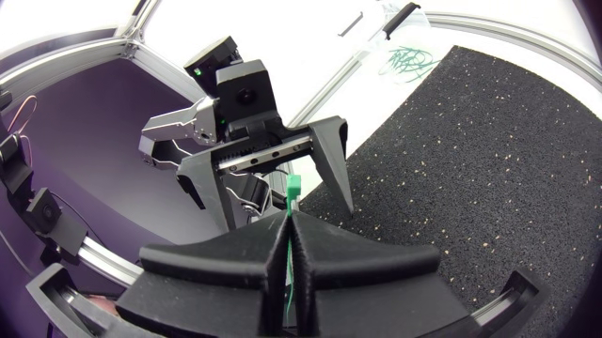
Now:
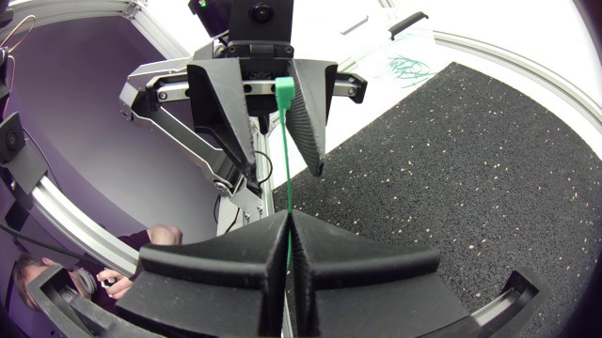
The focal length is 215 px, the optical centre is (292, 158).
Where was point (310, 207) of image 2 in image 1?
[334, 217]
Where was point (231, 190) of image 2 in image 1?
[259, 209]
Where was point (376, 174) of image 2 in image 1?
[392, 178]
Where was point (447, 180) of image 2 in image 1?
[459, 178]
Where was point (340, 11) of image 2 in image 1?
[335, 11]
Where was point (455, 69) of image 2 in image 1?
[458, 54]
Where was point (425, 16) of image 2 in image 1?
[417, 6]
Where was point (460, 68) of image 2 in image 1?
[462, 51]
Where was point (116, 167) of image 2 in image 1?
[146, 196]
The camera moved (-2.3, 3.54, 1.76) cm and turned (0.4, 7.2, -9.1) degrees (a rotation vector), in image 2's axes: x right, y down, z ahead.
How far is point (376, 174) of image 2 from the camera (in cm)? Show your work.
Match in image 1: (392, 178)
Lens distortion: too large to triangulate
Estimated depth ≈ 36.6 cm
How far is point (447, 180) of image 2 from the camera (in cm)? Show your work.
Match in image 1: (459, 178)
Lens distortion: too large to triangulate
Estimated depth ≈ 26.3 cm
